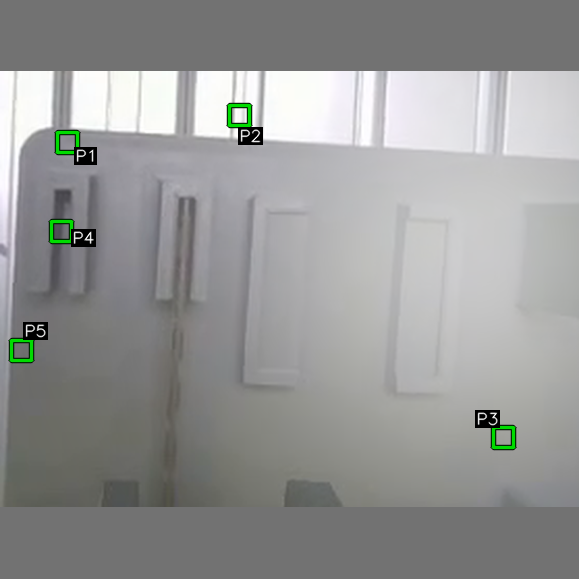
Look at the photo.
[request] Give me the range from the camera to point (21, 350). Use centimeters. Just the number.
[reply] 24.8
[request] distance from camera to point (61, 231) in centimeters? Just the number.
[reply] 23.6
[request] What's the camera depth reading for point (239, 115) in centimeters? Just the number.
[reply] 26.2
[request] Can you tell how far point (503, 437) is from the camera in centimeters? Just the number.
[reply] 28.0
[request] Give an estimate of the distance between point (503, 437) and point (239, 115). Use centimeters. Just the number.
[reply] 13.3
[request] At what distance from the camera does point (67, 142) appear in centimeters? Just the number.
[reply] 24.4
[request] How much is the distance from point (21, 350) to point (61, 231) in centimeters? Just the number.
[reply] 4.1
